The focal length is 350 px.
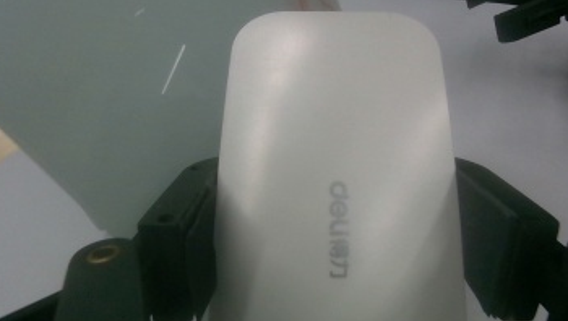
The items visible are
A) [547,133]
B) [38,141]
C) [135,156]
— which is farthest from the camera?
[547,133]

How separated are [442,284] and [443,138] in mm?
36

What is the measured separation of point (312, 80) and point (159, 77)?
0.333 feet

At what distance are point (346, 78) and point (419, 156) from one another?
2.8 cm

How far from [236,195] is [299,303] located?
29 millimetres

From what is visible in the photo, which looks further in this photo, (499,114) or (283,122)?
(499,114)

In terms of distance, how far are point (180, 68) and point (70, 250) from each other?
0.179 meters

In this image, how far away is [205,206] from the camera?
0.262 ft

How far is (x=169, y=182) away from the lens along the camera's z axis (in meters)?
0.173

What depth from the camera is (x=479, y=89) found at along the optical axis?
0.347m

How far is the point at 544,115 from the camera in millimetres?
312

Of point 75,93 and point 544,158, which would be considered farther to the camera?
point 544,158

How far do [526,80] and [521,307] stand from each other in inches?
14.28

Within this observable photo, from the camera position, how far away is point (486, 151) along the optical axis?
0.288m

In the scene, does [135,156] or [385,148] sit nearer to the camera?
[385,148]

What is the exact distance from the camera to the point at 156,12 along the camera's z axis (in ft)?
0.547

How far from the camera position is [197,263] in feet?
0.244

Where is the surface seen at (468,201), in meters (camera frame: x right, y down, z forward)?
(0.044, 0.010, 0.083)

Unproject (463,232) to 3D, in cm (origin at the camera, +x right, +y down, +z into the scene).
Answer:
(4.4, 1.8, 8.5)

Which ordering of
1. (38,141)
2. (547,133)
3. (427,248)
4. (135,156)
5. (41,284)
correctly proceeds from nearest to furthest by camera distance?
1. (427,248)
2. (38,141)
3. (135,156)
4. (41,284)
5. (547,133)

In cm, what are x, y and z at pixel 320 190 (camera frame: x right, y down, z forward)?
(0.9, 0.7, 8.5)

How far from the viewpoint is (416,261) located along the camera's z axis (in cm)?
8.1

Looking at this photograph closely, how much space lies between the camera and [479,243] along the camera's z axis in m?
0.078
